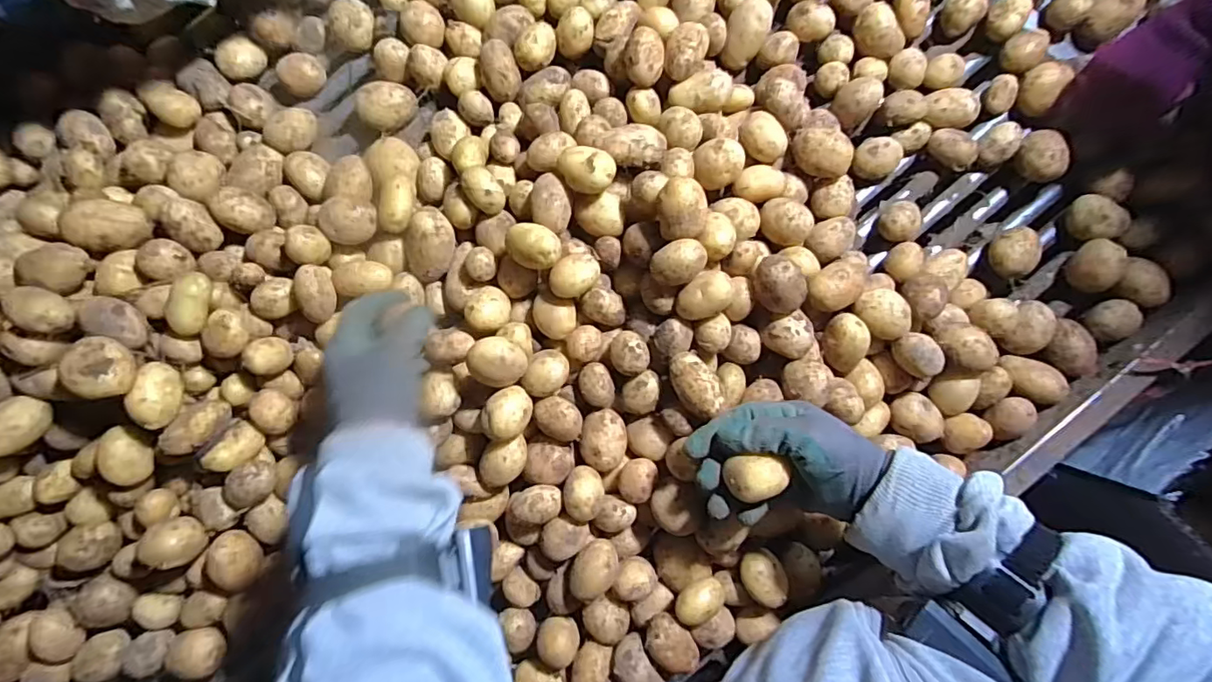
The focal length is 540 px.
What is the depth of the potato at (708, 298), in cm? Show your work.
Endpoints: (677, 295), (735, 294)
True size ≈ 5.1 cm
Size in the image = √((735 − 677)² + (295 − 294)²) = 58 px
Distance = focal length × true size ÷ size in the image = 540 × 5.1 ÷ 58 = 47.5 cm
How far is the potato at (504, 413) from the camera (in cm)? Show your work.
Endpoints: (507, 387), (507, 440)
True size ≈ 4.8 cm
Size in the image = 440 − 387 = 53 px
Distance = focal length × true size ÷ size in the image = 540 × 4.8 ÷ 53 = 48.9 cm
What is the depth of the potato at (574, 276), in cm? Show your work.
Endpoints: (548, 275), (600, 275)
True size ≈ 4.7 cm
Size in the image = 600 − 548 = 52 px
Distance = focal length × true size ÷ size in the image = 540 × 4.7 ÷ 52 = 48.8 cm
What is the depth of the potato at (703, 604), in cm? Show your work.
Endpoints: (676, 618), (723, 586)
True size ≈ 5.1 cm
Size in the image = √((723 − 676)² + (618 − 586)²) = 57 px
Distance = focal length × true size ÷ size in the image = 540 × 5.1 ÷ 57 = 48.3 cm
